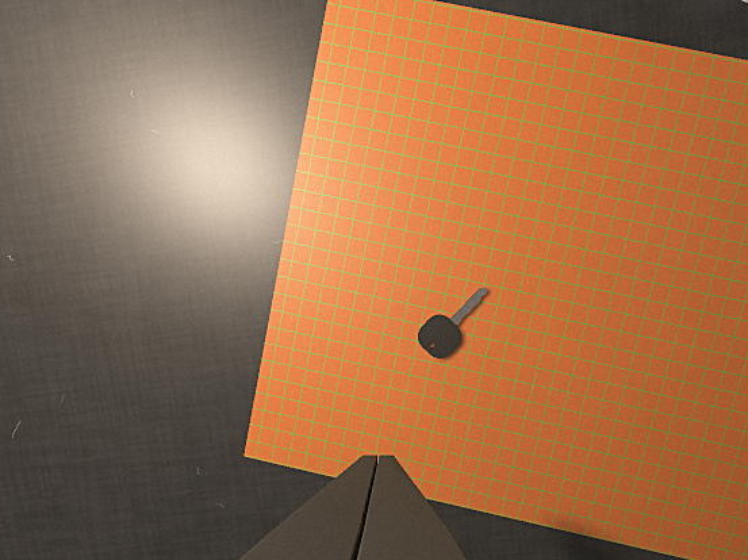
pre-approach end effector alignment for the key: Right: 3.8 cm / up: 4.9 cm.
fingertips to the spot at (x=622, y=188): 22.4 cm.
the spot at (x=691, y=134) distance from fingertips: 27.0 cm.
